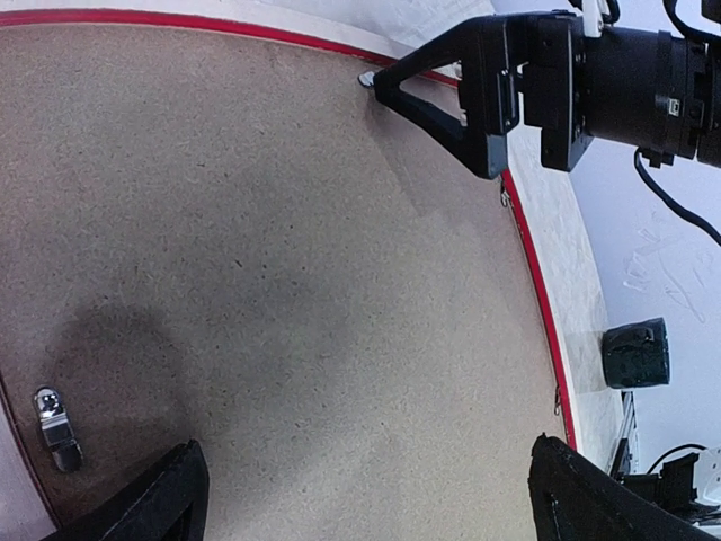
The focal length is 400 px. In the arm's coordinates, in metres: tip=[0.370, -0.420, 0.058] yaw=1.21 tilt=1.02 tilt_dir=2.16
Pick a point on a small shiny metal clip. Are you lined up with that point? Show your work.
Small shiny metal clip: at (56, 428)
Where the gripper would land if it went straight down: (288, 453)
Gap right in the picture: about -0.073 m
Gap up in the picture: about 0.007 m
Picture right, in the arm's axes = (cos(yaw), sin(yaw)) = (cos(1.21), sin(1.21)) = (0.353, 0.936)
Picture up, in the arm's axes = (-sin(yaw), cos(yaw)) = (-0.936, 0.353)
Move = gap right * picture right + gap up * picture up = -0.073 * (0.353, 0.936) + 0.007 * (-0.936, 0.353) = (-0.032, -0.066) m
Target = tip + move = (0.370, -0.420) + (-0.032, -0.066) = (0.338, -0.486) m
Length of the move = sqrt((-0.032)^2 + (-0.066)^2) = 0.073 m
Lined up (within 0.02 m)? 0.073 >= 0.02, so no
